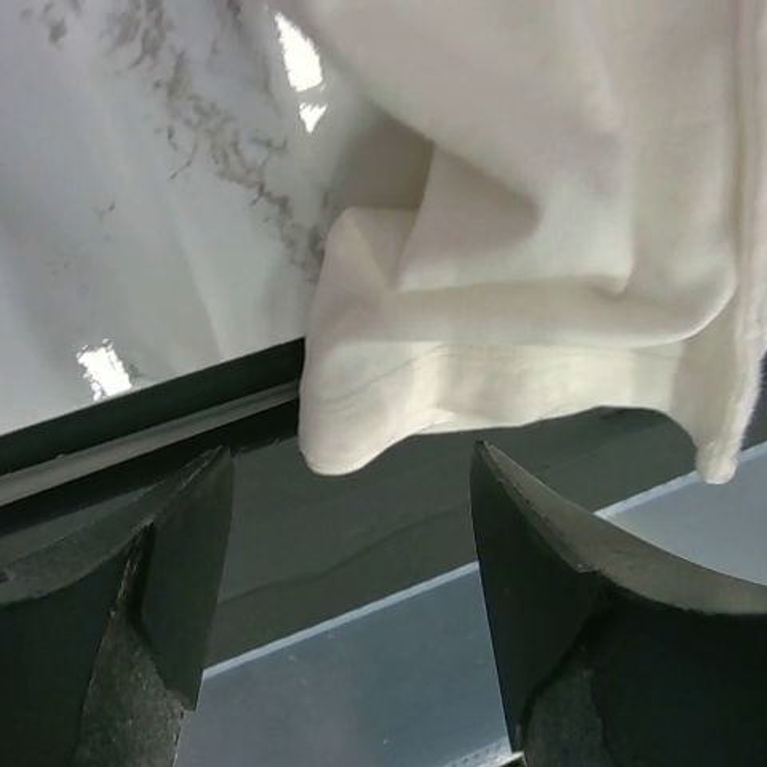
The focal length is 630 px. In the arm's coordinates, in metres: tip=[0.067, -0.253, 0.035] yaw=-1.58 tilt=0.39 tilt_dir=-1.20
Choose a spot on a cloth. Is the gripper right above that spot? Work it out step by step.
Cloth: at (641, 192)
Where the gripper would land: (330, 430)
Offset right in the picture ≈ 0.065 m
Offset up in the picture ≈ 0.057 m
Picture right, in the arm's axes = (cos(yaw), sin(yaw)) = (cos(-1.58), sin(-1.58)) = (-0.009, -1.000)
Picture up, in the arm's axes = (-sin(yaw), cos(yaw)) = (1.000, -0.009)
Move = offset right · picture right + offset up · picture up = 0.065 · (-0.009, -1.000) + 0.057 · (1.000, -0.009) = (0.056, -0.066) m
New position = tip + move = (0.067, -0.253) + (0.056, -0.066) = (0.123, -0.319) m
Length of the move = √(0.056² + (-0.066)²) = 0.087 m
Lined up (within 0.02 m)? 0.087 ≥ 0.02, so no
